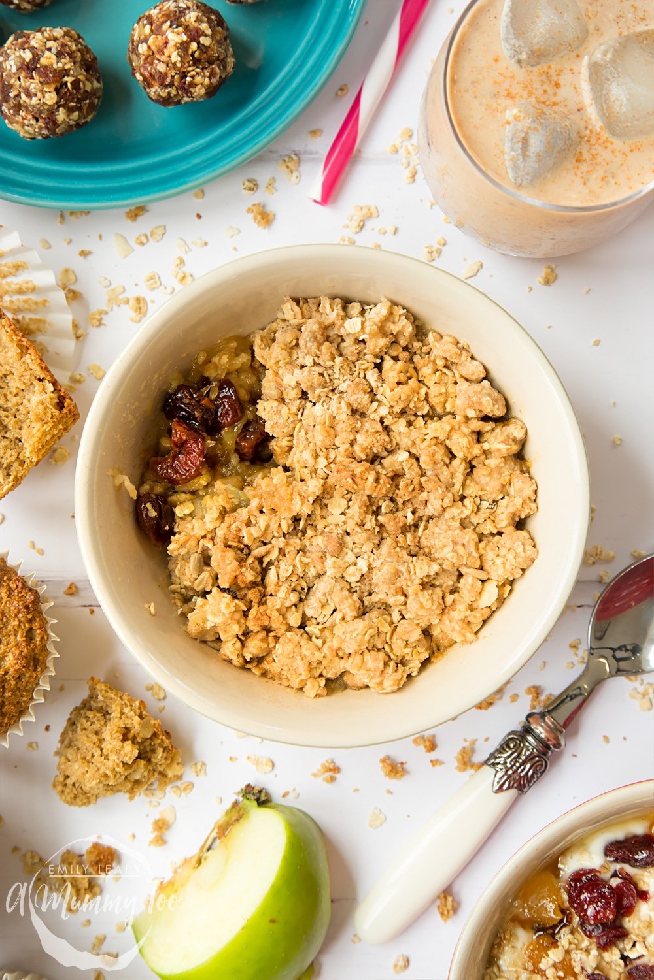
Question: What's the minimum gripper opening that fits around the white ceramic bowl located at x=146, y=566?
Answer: I'd say 0.137 m.

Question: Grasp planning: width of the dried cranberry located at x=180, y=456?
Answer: About 0.013 m.

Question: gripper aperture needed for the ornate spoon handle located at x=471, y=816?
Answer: Somewhere near 0.016 m.

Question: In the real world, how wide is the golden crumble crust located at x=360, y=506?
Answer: I'd say 0.088 m.

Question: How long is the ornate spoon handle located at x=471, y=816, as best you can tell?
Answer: I'd guess 0.110 m.

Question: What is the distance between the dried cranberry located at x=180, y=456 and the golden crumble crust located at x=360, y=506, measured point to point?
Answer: Looks like 0.052 m.

